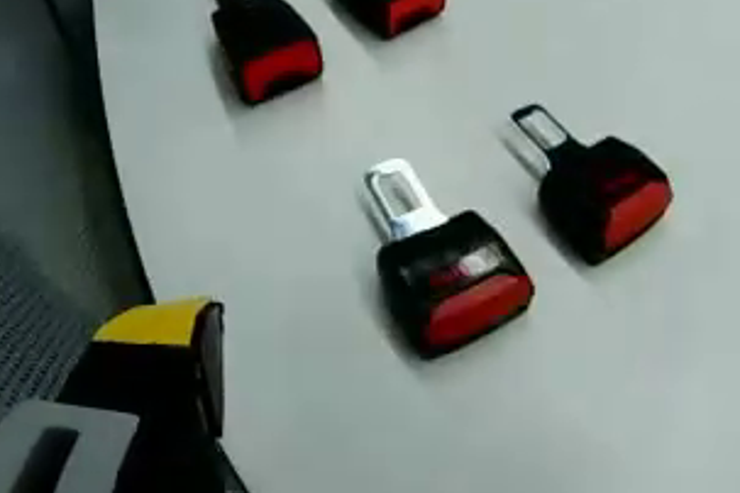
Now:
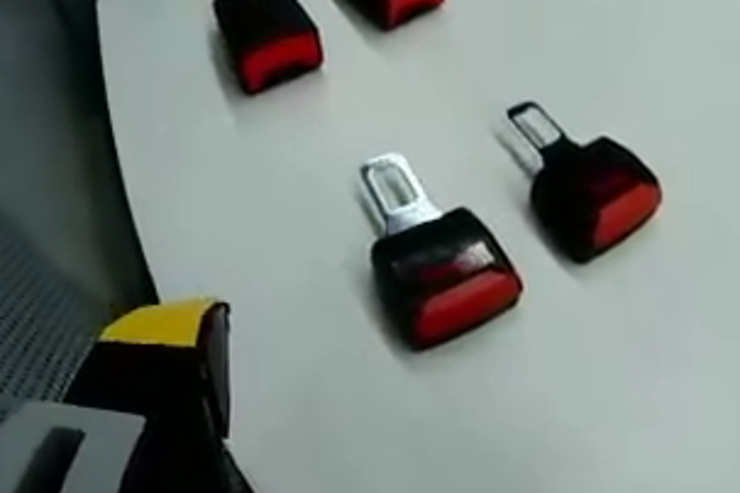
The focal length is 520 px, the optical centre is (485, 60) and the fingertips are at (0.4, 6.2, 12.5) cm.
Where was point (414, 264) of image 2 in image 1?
[423, 270]
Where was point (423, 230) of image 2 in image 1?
[431, 235]
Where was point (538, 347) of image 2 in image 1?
[551, 351]
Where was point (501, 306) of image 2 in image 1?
[513, 310]
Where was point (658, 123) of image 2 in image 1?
[665, 125]
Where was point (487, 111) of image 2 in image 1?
[491, 115]
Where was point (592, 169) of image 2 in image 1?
[600, 170]
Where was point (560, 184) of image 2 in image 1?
[568, 185]
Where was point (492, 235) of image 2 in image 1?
[501, 238]
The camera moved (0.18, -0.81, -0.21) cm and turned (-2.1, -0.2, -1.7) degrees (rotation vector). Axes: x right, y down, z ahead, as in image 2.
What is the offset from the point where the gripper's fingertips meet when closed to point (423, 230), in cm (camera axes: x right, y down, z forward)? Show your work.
Match in image 1: (431, 235)
Lens distortion: small
With the camera's turn undone = (431, 235) rotated by (2.1, 0.2, 1.7) degrees = (429, 212)
Parallax in y = 212 - 230 = -18 px
Pixels from centre = 212 - 60 = 152 px
Depth = (focal length * move down - pixels from centre * move ahead) / parallax = (520 * (-0.81) - 152 * (-0.21)) / (-18) = (-421.2 - (-31.92)) / (-18) = -389.28 / (-18) = 21.6 cm
Right of the camera ~ -2.7 cm
Down from the camera ~ 7.4 cm
From the fingertips = (right, down, depth) - fingertips = (-2.7, 7.4, 21.6) - (0.4, 6.2, 12.5) = (-3.1, 1.2, 9.1) cm
Between the fingers? no
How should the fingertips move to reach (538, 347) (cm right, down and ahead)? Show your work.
Match in image 1: (551, 351)
Lens distortion: significant, but it mostly cancels in the depth
With the camera's turn undone = (551, 351) rotated by (2.1, 0.2, 1.7) degrees = (543, 328)
Parallax in y = 328 - 347 = -19 px
Pixels from centre = 328 - 60 = 268 px
Depth = (focal length * move down - pixels from centre * move ahead) / parallax = (520 * (-0.81) - 268 * (-0.21)) / (-19) = (-421.2 - (-56.28)) / (-19) = -364.92 / (-19) = 19.2 cm
Right of the camera ~ 2.2 cm
Down from the camera ~ 11.9 cm
From the fingertips = (right, down, depth) - fingertips = (2.2, 11.9, 19.2) - (0.4, 6.2, 12.5) = (1.8, 5.7, 6.7) cm
Between the fingers? no
